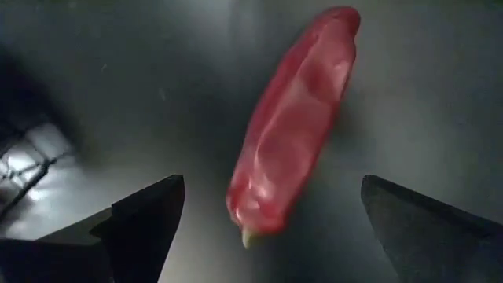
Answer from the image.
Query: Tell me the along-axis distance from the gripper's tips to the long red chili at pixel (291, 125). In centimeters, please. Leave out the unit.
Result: 1.8
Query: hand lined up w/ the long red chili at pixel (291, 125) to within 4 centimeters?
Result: Yep.
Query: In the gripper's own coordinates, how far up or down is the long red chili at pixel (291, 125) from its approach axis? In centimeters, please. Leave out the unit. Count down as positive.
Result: -2.3
